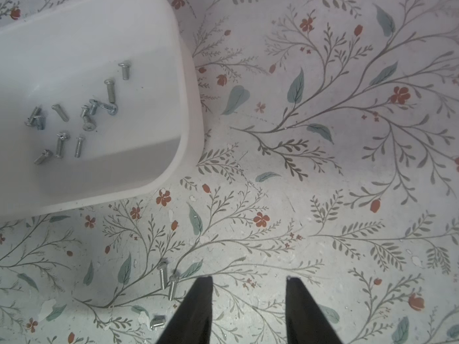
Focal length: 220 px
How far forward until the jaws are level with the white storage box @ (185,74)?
11.4 cm
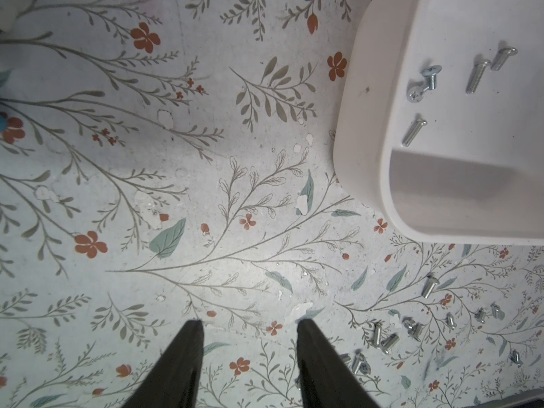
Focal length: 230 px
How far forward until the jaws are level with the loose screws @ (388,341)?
10.0 cm
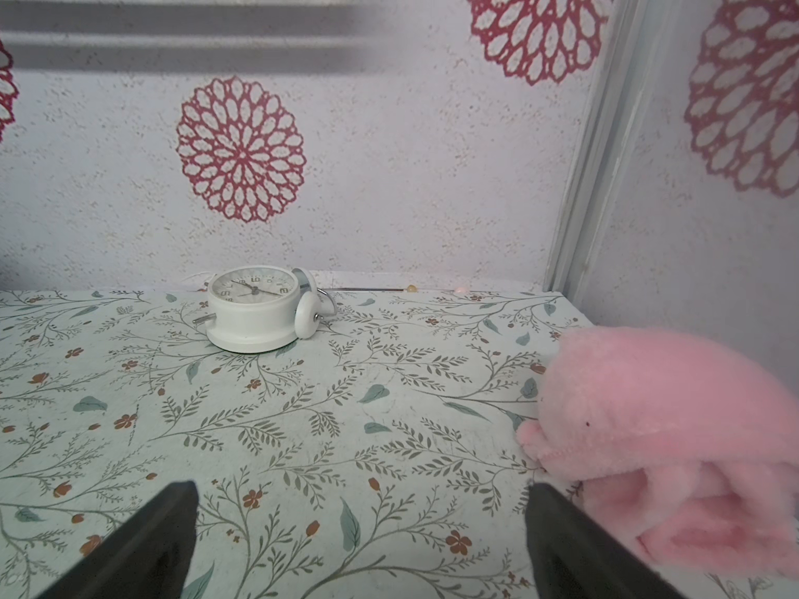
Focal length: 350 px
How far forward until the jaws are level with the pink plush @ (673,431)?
6.4 cm
